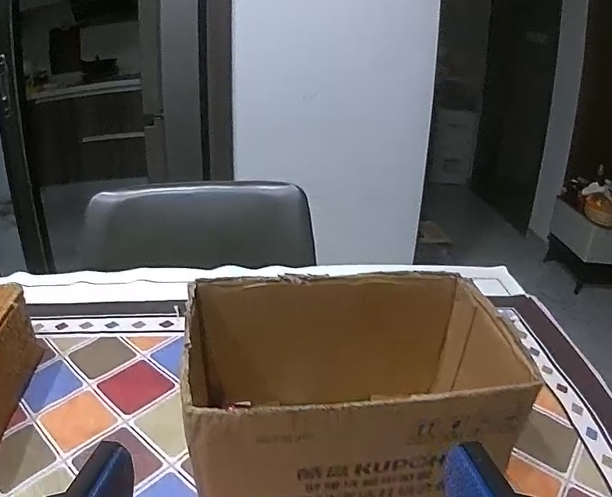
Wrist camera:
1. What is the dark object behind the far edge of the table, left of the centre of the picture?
It is the back of a dark chair.
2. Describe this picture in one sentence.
An open cardboard box stands on a table with a colourful diamond-patterned cover, with a chair, a pale wall and dim rooms behind it.
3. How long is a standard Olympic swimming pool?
50 metres
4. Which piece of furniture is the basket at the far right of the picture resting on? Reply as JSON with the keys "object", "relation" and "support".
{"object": "basket", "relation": "on", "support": "low cabinet"}
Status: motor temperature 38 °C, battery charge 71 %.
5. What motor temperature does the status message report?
38 °C
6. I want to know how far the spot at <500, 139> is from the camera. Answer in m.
3.2 meters.
